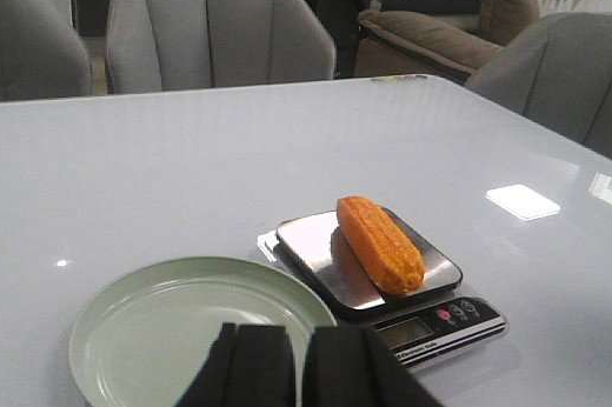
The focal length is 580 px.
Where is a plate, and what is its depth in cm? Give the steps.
Pixel: (115, 297)
Edges: (78, 389), (306, 287)
Span in pixels = sqrt((306 - 78)**2 + (389 - 287)**2) = 250 px
True span ~ 19.4 cm
Distance from the camera = focal length * true span / span in pixels = 580 * 19.4 / 250 = 45.0 cm
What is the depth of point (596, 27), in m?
1.116
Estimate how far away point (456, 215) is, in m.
0.694
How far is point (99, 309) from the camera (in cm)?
44.8
